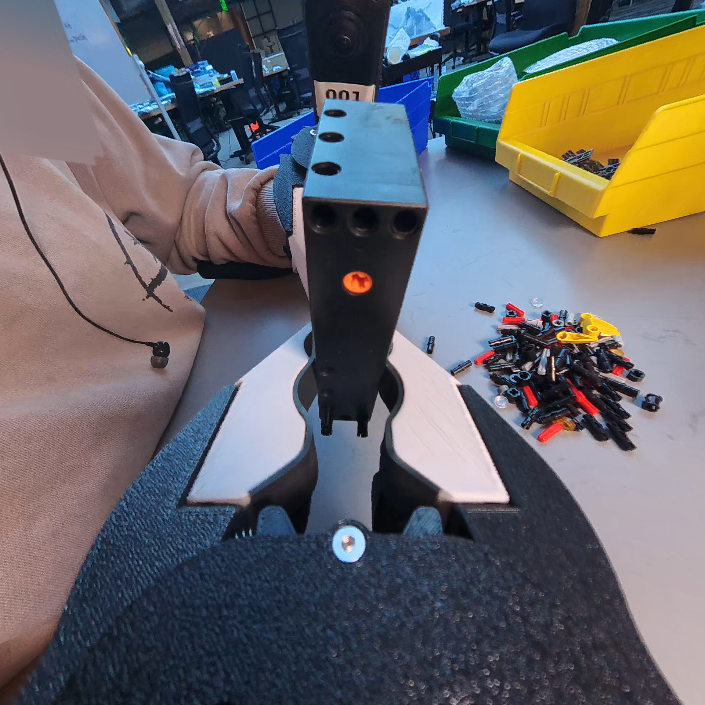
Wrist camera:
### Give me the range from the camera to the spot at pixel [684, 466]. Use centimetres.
14.8

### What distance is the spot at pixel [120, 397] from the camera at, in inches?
8.2

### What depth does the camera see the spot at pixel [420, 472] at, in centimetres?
6.8

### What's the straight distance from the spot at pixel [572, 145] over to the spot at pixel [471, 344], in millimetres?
366

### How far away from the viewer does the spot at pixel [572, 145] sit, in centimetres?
38.9

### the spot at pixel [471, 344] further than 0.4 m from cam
no

